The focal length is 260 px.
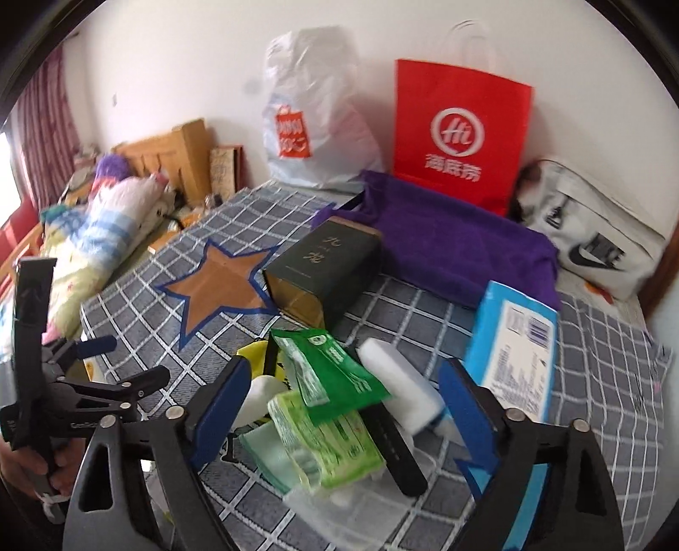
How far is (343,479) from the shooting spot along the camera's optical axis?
124 mm

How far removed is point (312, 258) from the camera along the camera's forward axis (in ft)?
0.85

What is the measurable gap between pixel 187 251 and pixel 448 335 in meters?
0.40

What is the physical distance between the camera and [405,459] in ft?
0.50

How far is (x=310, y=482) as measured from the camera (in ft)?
0.43

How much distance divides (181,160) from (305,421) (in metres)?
1.01

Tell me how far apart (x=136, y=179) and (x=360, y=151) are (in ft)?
3.23

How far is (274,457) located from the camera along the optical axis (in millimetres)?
168

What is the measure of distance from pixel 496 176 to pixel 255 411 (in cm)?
45.9

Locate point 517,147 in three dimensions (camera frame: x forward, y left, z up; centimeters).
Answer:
(30.0, -27.0, 22.2)

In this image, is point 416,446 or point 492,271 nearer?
point 416,446

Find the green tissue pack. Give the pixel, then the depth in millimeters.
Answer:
(327, 441), 136 millimeters

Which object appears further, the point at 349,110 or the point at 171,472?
the point at 349,110

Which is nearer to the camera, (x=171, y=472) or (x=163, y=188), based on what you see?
(x=171, y=472)

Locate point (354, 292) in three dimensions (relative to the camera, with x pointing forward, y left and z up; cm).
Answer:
(28.5, -1.0, -0.4)

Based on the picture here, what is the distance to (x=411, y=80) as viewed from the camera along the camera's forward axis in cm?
31.7

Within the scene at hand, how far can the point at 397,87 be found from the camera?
0.34 meters

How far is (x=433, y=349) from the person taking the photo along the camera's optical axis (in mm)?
256
